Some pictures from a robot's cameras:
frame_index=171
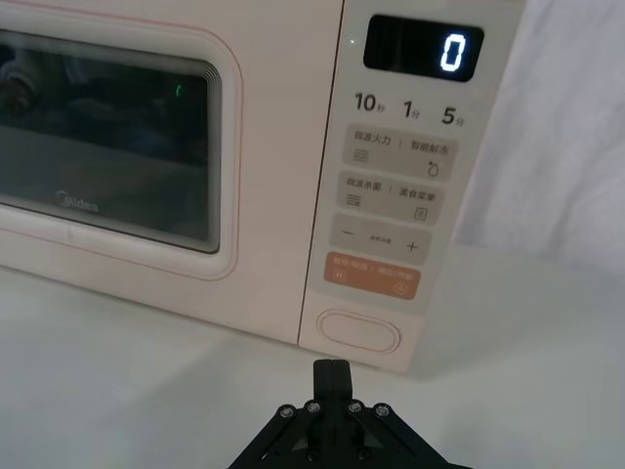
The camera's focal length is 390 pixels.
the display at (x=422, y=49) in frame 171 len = 5.2 cm
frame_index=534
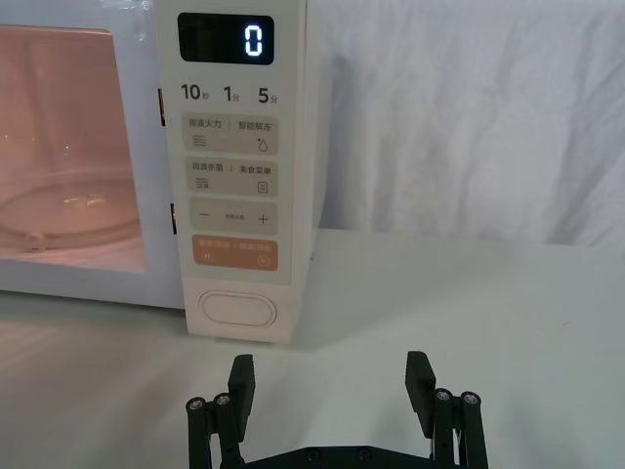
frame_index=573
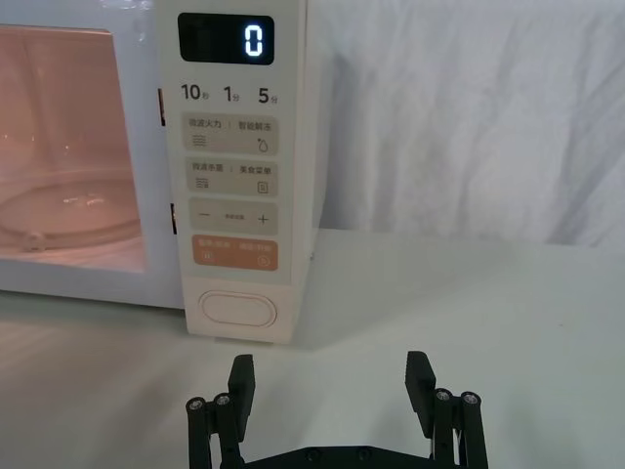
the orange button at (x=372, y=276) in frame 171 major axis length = 5.8 cm
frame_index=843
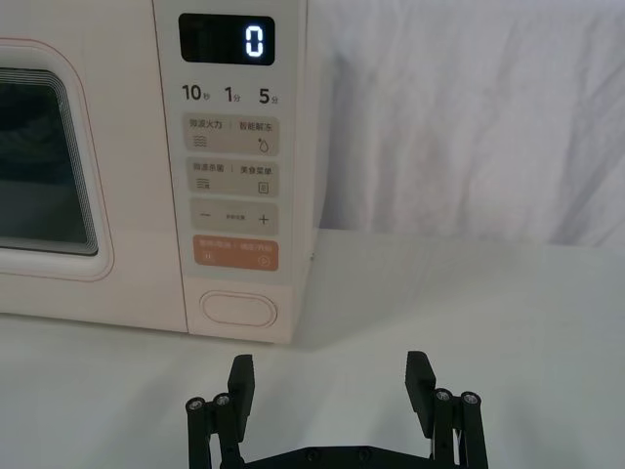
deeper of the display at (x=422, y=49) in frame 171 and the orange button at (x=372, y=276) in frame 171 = the orange button
